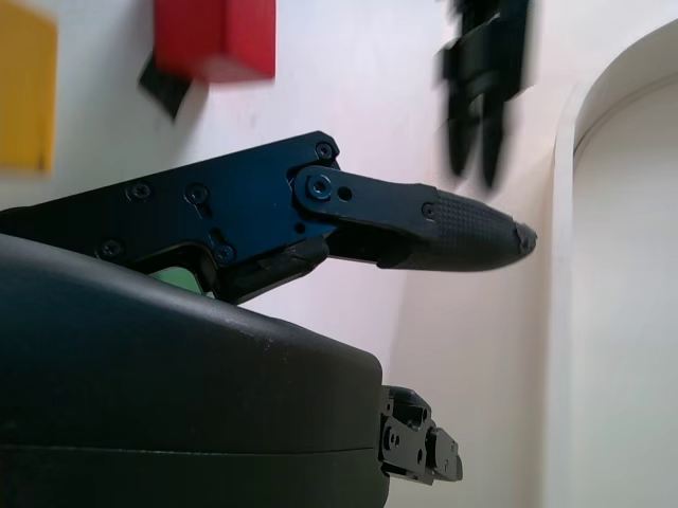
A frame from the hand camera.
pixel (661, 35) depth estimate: 69cm.
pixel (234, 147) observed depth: 30cm.
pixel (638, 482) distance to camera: 58cm.
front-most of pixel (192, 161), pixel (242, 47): Pixel (242, 47).
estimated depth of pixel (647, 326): 63cm.
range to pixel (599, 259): 69cm.
